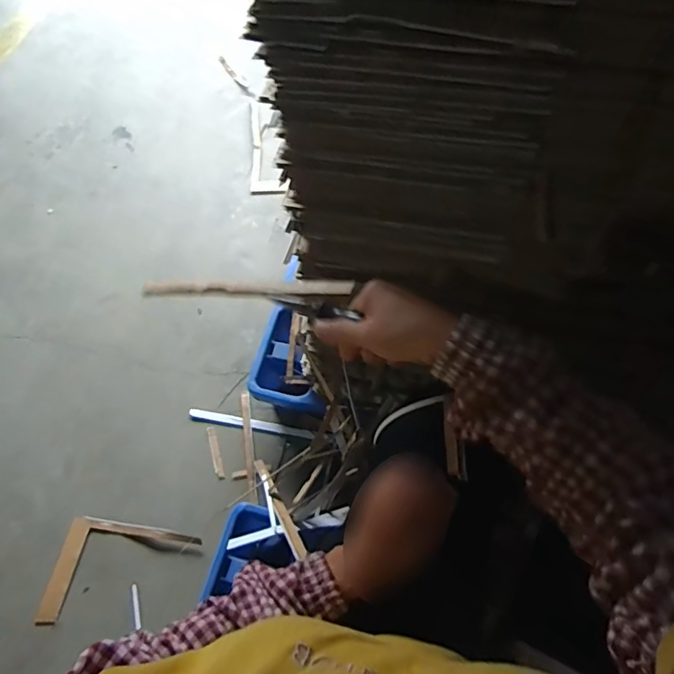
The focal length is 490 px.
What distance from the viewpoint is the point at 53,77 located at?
1638 mm

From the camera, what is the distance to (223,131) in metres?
1.52

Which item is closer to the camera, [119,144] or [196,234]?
[196,234]

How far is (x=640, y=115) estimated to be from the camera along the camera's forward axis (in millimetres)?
406

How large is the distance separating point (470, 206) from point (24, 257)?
1.26m

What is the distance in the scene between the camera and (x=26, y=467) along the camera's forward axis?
1021mm

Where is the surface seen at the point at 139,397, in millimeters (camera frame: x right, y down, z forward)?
(-445, 138, 1097)

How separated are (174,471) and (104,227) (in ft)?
2.43

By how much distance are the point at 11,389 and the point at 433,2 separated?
1.15m

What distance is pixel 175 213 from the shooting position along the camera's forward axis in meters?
1.38

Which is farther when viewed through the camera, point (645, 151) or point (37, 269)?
point (37, 269)

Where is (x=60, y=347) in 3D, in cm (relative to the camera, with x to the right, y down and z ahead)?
(-65.2, 2.5, 114.8)

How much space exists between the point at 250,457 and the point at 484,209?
715 mm

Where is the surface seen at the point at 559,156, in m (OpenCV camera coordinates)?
(0.209, -0.169, 0.456)

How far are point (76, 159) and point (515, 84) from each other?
144.9 cm

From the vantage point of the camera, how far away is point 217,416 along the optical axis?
1070 millimetres

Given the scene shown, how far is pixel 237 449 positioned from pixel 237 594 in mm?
627

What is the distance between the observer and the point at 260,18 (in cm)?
41.9

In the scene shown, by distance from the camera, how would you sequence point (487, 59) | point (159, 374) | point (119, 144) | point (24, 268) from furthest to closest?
point (119, 144), point (24, 268), point (159, 374), point (487, 59)

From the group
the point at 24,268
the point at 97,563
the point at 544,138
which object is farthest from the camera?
the point at 24,268

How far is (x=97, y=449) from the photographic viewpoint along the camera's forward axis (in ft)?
3.44

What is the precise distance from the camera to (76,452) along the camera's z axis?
1.04 meters

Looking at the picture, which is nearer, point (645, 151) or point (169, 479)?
point (645, 151)
